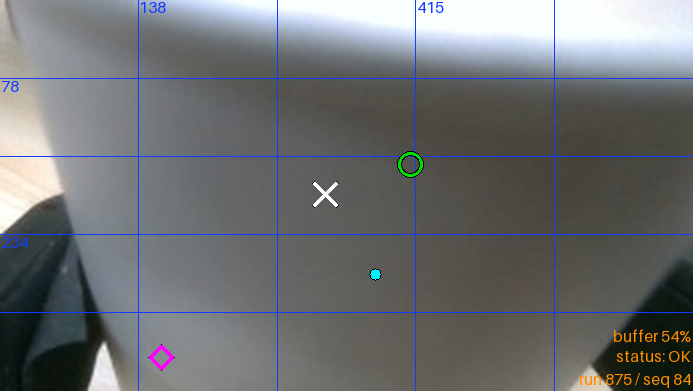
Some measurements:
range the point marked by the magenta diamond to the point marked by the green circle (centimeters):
3.6
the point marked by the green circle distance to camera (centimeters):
4.1
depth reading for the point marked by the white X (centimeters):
4.3
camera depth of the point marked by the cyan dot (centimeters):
4.7
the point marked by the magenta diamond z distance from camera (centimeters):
6.1
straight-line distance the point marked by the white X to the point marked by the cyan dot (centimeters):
0.8
